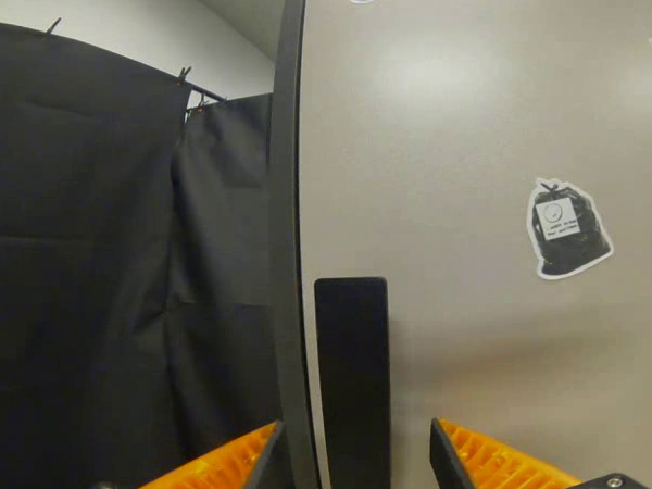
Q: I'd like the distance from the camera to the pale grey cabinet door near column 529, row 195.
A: around 13.8 cm
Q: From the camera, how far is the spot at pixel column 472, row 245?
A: around 14.5 cm
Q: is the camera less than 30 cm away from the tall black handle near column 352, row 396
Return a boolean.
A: true
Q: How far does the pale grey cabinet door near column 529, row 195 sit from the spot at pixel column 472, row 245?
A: around 3.8 cm
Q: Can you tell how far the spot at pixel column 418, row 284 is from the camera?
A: around 15.0 cm
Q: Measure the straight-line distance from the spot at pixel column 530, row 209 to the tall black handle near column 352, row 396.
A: around 12.3 cm
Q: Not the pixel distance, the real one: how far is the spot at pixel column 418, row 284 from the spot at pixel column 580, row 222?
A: around 8.2 cm
